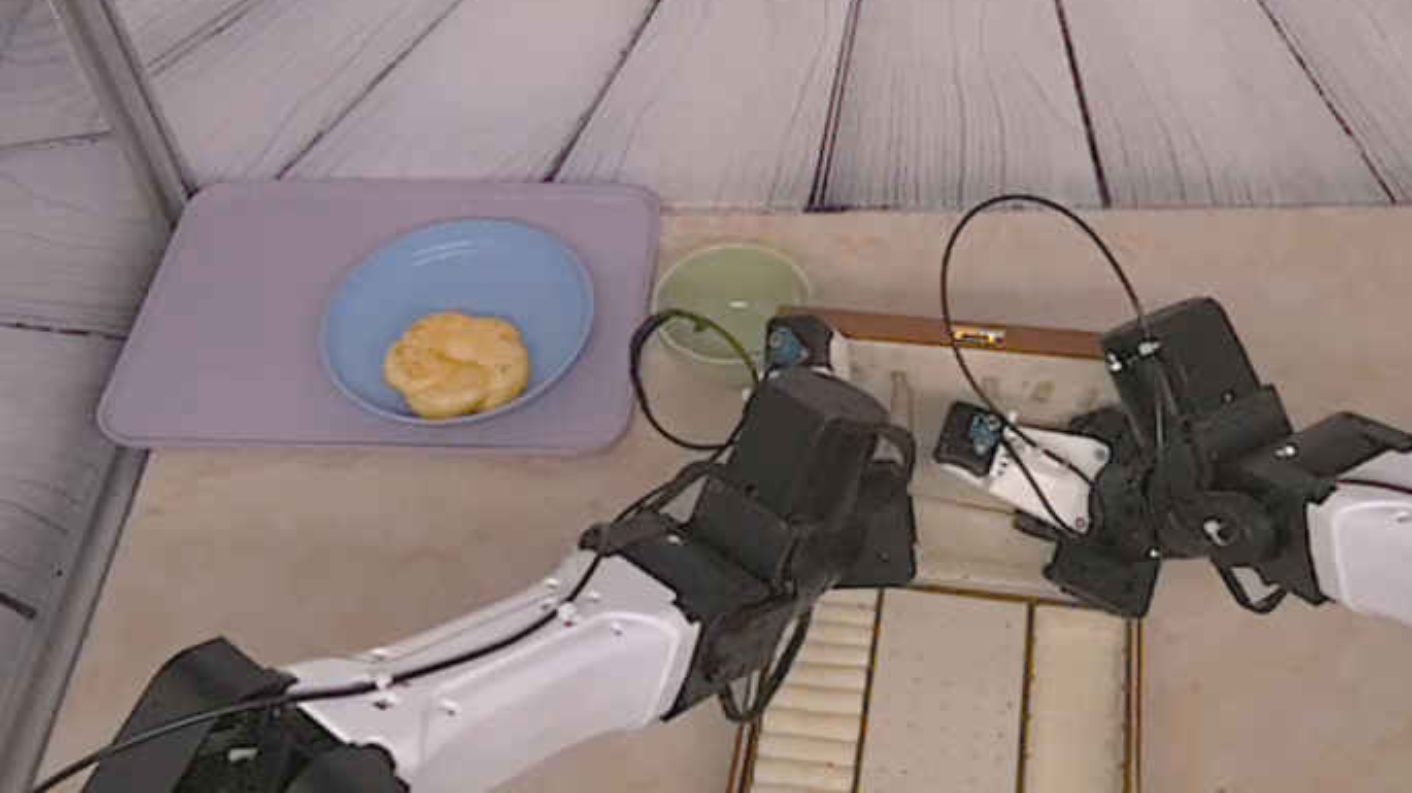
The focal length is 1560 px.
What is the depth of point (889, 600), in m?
0.942
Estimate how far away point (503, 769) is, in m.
0.563
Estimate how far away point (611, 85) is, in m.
1.175
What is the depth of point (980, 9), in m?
1.122
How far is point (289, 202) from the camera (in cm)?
124.0
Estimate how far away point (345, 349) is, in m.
1.128
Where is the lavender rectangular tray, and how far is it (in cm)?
(262, 262), 120.5 cm
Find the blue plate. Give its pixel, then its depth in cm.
(444, 262), 119.0 cm
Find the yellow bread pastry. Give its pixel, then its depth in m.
(450, 363), 1.096 m
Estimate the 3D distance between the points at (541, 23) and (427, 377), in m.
0.270
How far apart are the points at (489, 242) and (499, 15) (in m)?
0.173
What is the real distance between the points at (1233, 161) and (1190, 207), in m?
0.051
